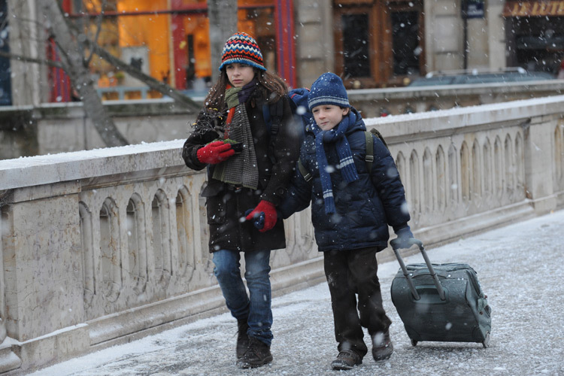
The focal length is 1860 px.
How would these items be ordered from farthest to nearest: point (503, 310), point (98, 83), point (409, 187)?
1. point (98, 83)
2. point (409, 187)
3. point (503, 310)

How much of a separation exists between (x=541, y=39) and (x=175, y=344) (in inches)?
1578

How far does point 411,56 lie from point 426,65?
1241 millimetres

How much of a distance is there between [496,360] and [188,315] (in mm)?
3136

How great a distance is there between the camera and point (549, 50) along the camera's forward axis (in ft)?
164

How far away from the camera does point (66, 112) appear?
132ft

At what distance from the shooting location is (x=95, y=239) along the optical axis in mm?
11195

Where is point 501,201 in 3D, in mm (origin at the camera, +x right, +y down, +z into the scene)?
(2307, 146, 19594)

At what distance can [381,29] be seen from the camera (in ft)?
176

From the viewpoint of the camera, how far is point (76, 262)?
35.1ft

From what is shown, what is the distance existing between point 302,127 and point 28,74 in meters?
38.3

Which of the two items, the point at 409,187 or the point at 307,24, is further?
the point at 307,24

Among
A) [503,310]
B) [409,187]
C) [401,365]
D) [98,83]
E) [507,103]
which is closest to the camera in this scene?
[401,365]

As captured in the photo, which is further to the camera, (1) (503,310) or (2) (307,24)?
(2) (307,24)

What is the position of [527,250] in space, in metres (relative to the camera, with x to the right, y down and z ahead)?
(2.17, 0.55, 16.42)

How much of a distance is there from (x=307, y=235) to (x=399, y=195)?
5284mm

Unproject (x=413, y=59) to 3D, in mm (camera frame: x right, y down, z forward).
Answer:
(3667, -3583, 52031)

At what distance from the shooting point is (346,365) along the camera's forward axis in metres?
9.64

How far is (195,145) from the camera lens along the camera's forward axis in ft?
32.6

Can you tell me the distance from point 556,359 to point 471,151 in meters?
8.84

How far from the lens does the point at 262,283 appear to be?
32.9 ft

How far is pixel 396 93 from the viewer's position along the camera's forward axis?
1378 inches
